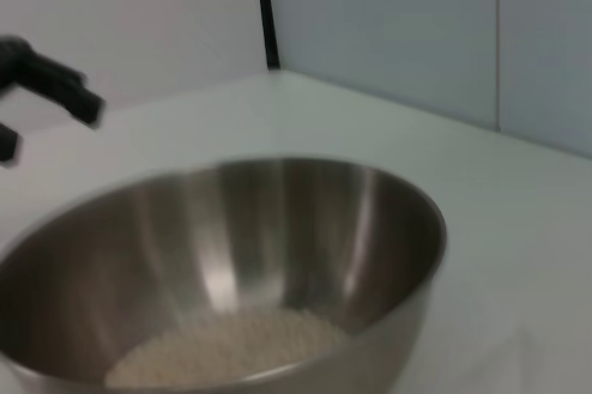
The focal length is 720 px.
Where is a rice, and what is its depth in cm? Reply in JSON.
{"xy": [229, 345], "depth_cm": 42.5}
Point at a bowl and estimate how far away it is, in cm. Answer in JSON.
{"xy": [241, 220], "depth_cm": 46.0}
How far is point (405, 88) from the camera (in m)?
0.82
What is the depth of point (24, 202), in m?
0.62
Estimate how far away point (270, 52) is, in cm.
99.0
